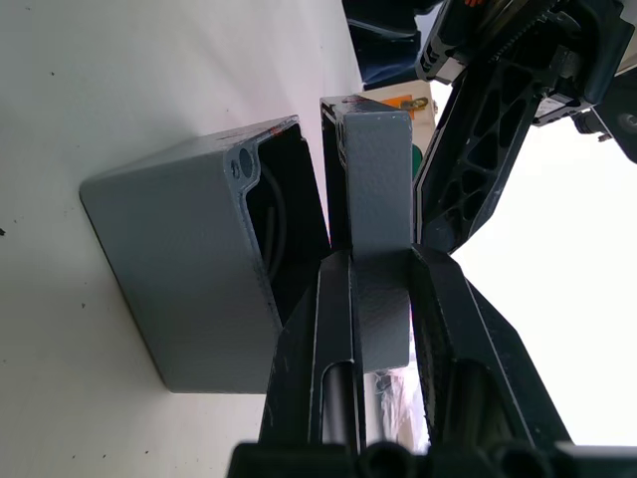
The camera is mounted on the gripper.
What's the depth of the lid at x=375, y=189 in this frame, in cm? 9.3 cm.
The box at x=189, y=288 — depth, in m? 0.103 m.
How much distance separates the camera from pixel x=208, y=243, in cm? 9.7 cm.
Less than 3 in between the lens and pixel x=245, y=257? No.
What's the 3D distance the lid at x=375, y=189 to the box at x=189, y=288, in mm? 55 mm.
